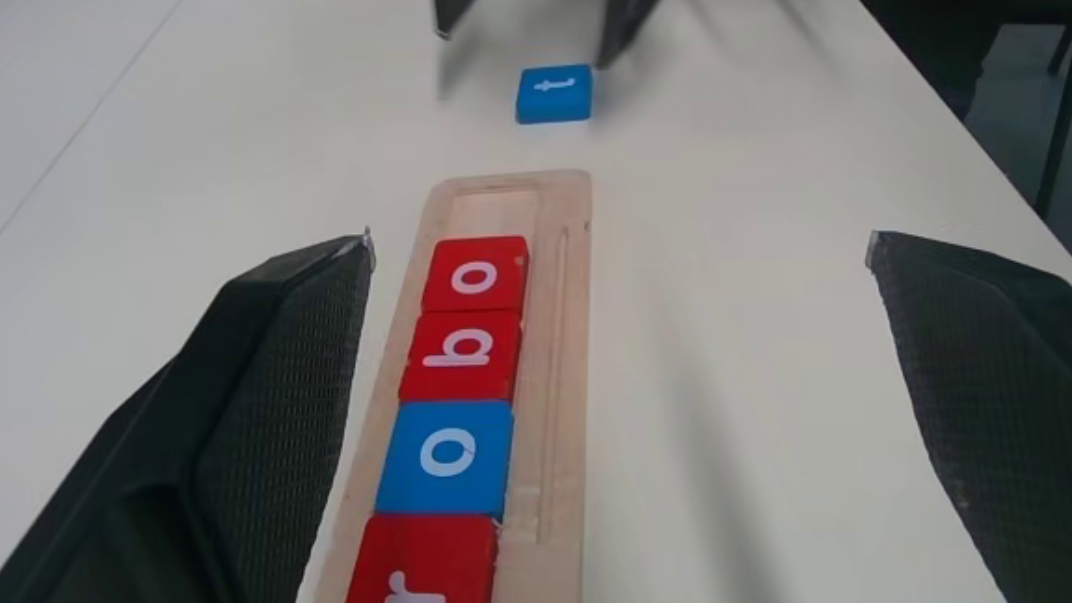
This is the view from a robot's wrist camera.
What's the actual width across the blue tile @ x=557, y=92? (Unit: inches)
1.3 inches
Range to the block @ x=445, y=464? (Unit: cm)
19.7 centimeters
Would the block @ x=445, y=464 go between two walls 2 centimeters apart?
no
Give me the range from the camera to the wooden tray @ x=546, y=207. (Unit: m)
0.287 meters
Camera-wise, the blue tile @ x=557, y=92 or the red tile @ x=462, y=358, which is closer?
the red tile
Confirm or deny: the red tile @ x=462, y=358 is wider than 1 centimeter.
yes
